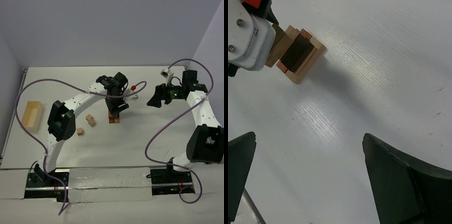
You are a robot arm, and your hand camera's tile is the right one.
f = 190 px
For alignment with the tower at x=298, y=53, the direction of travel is left.
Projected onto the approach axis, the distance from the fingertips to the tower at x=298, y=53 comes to 206 mm.
